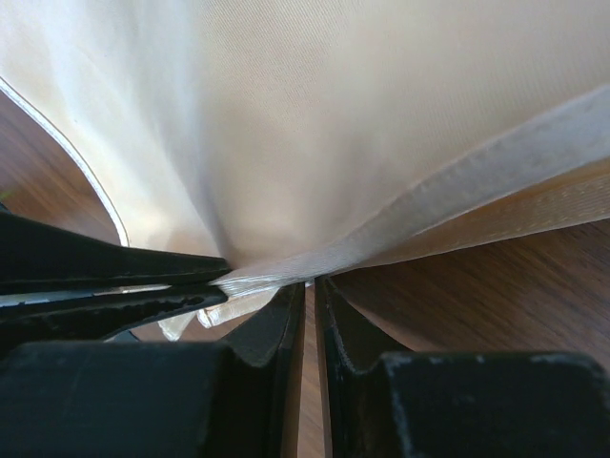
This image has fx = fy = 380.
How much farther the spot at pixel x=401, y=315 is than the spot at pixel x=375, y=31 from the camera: 5.0 cm.
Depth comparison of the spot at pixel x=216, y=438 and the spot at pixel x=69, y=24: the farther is the spot at pixel x=69, y=24.
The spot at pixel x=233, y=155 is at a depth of 13.6 cm.
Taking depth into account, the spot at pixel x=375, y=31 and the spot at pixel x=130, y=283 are 8.3 cm apart.
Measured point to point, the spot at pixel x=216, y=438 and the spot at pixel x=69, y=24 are 17.9 cm apart.
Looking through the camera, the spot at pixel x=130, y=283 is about 9.0 cm away.
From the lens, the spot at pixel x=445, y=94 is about 8.4 cm away.
